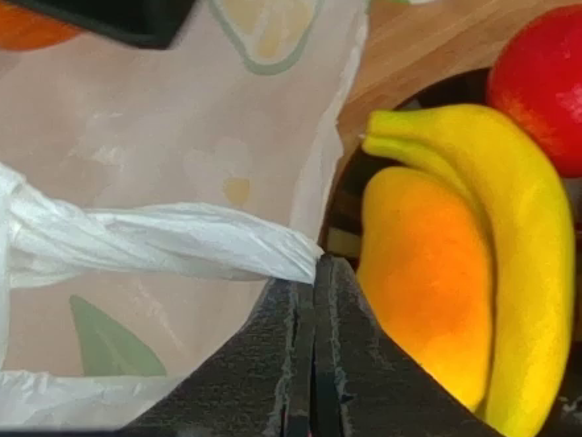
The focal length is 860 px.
Pixel [524, 218] lies at roughly 14.3 inches from the camera.
Looking through the camera, pixel [488, 17] is about 18.8 inches away.
Measured from the camera, pixel [205, 259] is 5.6 inches away.
